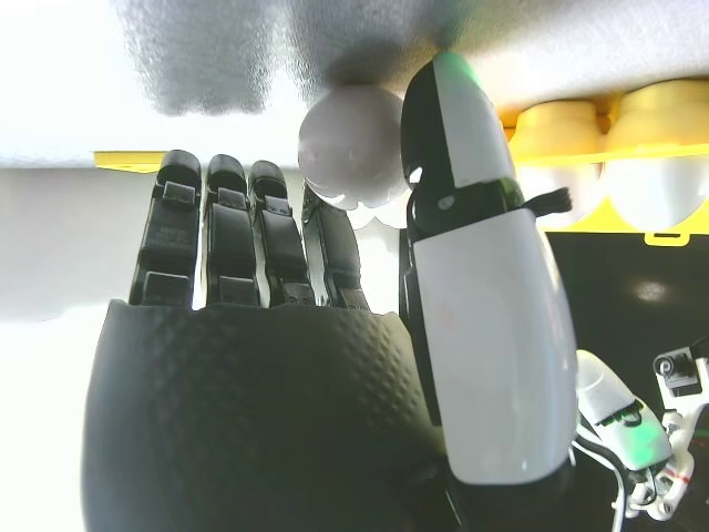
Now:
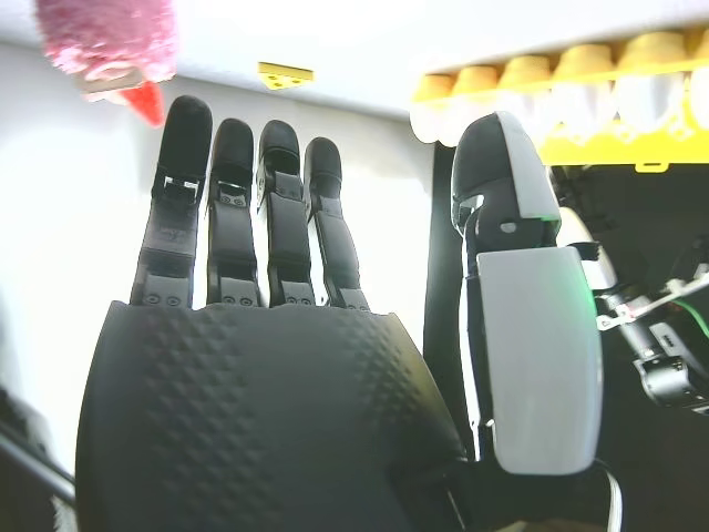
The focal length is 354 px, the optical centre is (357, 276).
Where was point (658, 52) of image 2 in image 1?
[676, 119]
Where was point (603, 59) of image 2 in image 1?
[582, 127]
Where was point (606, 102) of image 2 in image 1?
[592, 191]
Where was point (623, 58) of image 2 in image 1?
[613, 127]
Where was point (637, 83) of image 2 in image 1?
[641, 169]
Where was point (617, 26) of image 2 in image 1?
[600, 78]
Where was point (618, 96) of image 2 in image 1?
[611, 184]
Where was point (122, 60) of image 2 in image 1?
out of view
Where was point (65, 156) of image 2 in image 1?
out of view
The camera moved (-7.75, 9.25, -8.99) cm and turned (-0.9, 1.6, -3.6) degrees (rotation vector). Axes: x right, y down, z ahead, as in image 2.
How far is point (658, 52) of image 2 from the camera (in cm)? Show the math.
In image 1: (676, 119)
Lens distortion: too large to triangulate
Depth ≈ 21.2 cm
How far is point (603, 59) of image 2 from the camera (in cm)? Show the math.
In image 1: (582, 127)
Lens distortion: too large to triangulate
Depth ≈ 23.5 cm
